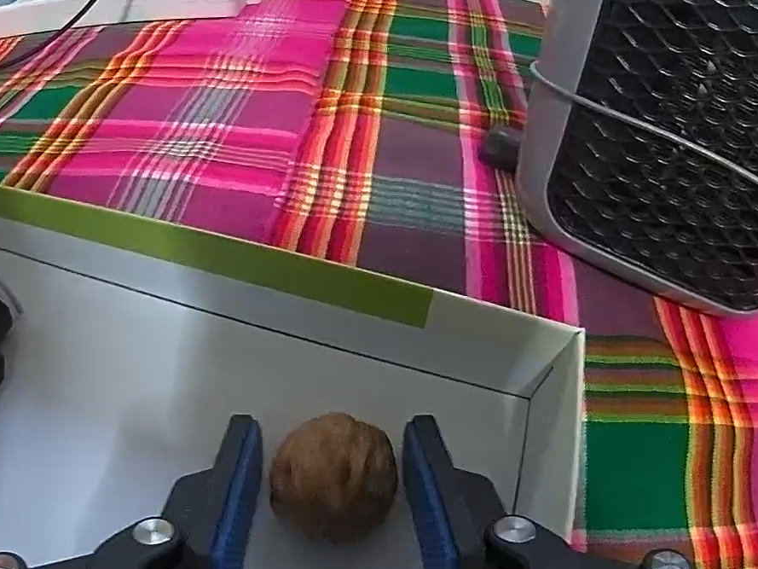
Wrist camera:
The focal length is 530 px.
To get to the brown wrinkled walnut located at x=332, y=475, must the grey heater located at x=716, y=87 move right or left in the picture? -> Left.
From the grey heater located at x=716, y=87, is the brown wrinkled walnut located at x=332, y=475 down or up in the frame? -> Down.
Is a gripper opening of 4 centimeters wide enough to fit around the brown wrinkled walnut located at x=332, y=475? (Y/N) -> Y.
